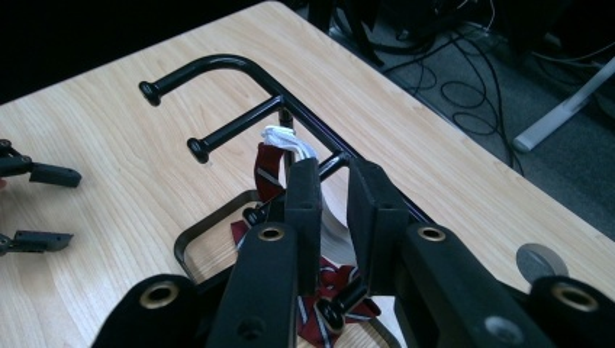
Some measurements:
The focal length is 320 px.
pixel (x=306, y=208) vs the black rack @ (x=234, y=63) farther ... black rack @ (x=234, y=63)
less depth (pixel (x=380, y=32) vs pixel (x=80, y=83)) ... pixel (x=80, y=83)
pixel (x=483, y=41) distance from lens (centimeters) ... 157.8
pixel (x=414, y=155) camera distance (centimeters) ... 37.7
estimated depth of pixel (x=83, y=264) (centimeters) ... 29.2
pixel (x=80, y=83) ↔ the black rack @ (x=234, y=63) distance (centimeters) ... 37.1
